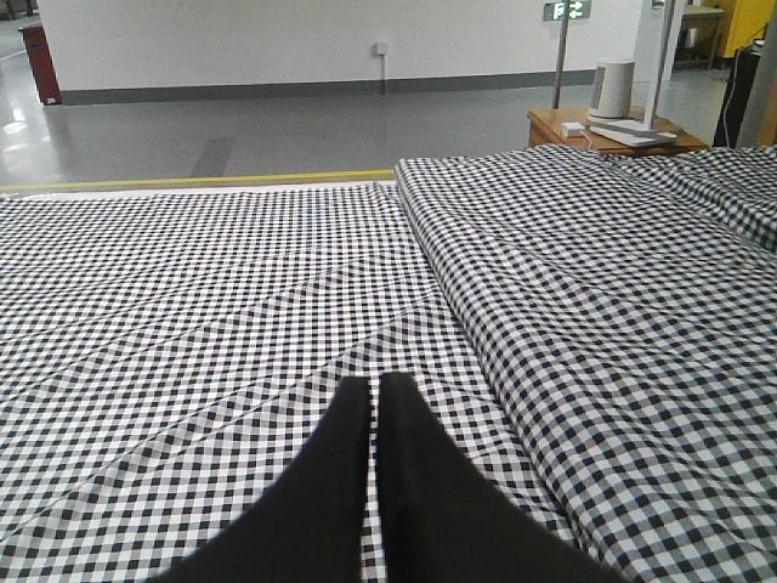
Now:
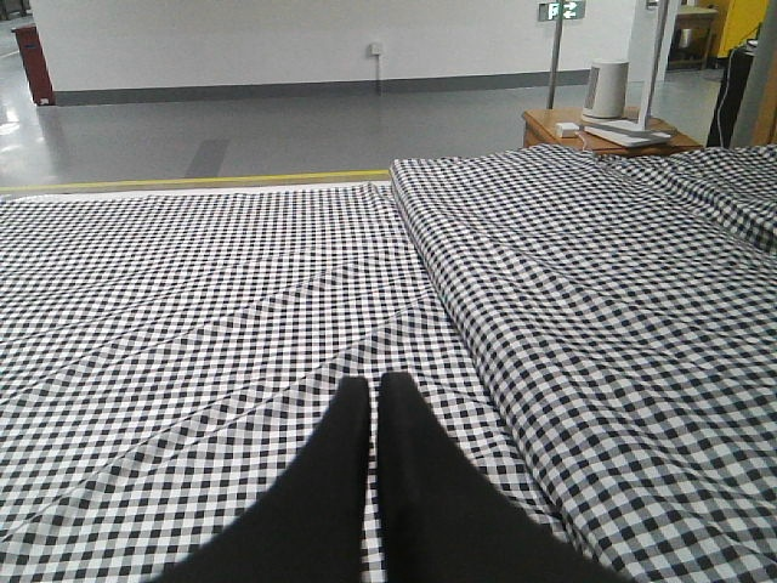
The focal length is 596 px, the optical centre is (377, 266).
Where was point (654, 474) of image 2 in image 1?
[660, 472]
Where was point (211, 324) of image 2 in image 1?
[218, 322]
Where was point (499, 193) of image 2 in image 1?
[504, 193]
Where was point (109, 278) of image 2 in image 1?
[117, 276]
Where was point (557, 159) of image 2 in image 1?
[563, 159]
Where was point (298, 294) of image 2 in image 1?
[304, 292]
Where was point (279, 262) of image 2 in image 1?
[285, 261]
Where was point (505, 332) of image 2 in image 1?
[510, 330]
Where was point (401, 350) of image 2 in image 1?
[406, 348]
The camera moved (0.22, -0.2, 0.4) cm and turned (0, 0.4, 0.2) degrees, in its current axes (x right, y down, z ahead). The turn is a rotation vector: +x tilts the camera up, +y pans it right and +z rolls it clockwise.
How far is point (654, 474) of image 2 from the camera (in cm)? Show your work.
Match in image 1: (660, 472)
Lens distortion: small
Without the rotation = (660, 472) rotated by (0, -0.4, -0.2) degrees = (656, 470)
Disparity in y = 470 − 474 = -4 px, too small to triangulate
Depth by eye ≈ 55.9 cm
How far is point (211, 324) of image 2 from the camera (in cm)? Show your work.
Match in image 1: (218, 322)
Lens distortion: small
Without the rotation = (218, 322) rotated by (0, -0.4, -0.2) degrees = (214, 323)
Disparity in x = 214 − 211 = 3 px, too small to triangulate
Depth by eye ≈ 95.7 cm
